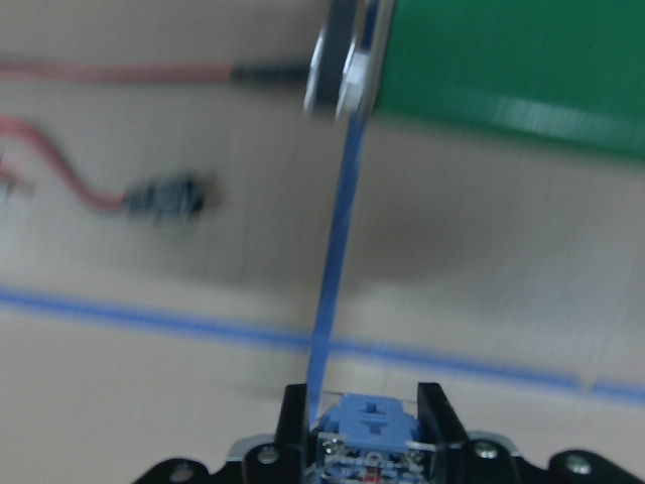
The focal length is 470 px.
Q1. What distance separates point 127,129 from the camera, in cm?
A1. Maybe 25.1cm.

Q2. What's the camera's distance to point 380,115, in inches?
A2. Depth: 7.3in.

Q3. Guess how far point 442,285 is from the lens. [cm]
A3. 26.2cm from the camera.

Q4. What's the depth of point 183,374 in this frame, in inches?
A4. It's 10.6in away.

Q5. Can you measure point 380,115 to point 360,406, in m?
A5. Straight line: 0.110m.

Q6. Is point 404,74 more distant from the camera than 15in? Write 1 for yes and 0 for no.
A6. 0

